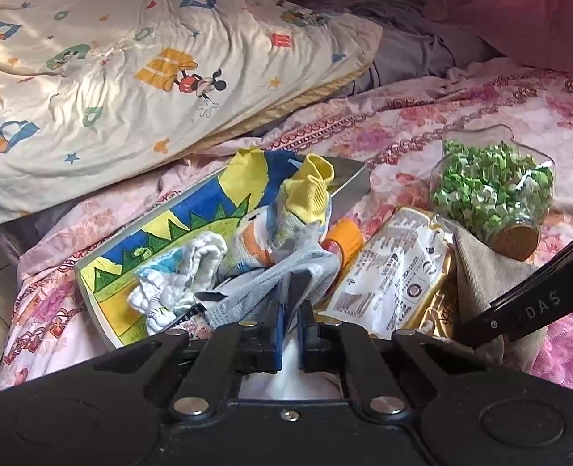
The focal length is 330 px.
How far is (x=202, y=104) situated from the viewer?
0.596m

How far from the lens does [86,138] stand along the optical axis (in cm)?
53.6

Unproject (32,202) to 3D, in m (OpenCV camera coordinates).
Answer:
(-0.476, -0.055, 0.495)

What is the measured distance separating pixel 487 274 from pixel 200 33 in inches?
28.20

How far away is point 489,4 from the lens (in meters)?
0.692

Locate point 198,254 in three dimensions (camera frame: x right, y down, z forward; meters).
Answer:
(-0.082, 0.020, 0.308)

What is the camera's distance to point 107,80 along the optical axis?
0.574 metres

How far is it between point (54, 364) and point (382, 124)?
0.638m

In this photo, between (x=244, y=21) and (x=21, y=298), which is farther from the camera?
(x=244, y=21)

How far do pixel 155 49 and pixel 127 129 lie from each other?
0.206m

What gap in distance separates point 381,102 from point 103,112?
56.9 centimetres

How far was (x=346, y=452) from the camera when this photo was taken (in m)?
0.049

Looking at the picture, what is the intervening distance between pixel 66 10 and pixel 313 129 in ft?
2.806

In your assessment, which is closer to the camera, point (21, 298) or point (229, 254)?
point (229, 254)

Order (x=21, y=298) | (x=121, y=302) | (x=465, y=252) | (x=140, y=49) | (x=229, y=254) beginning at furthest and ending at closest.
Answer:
(x=140, y=49), (x=21, y=298), (x=121, y=302), (x=229, y=254), (x=465, y=252)

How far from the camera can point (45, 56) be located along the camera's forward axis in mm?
628

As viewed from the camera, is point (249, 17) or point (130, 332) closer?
point (130, 332)

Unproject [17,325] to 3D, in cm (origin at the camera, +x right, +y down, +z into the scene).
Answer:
(-41.3, 14.2, 37.6)

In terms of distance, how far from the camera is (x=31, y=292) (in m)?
0.446

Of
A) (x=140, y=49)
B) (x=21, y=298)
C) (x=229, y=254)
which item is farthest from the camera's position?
(x=140, y=49)

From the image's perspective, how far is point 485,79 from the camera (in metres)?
0.663

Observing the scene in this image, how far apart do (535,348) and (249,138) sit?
614 millimetres

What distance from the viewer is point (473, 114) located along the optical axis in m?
0.530
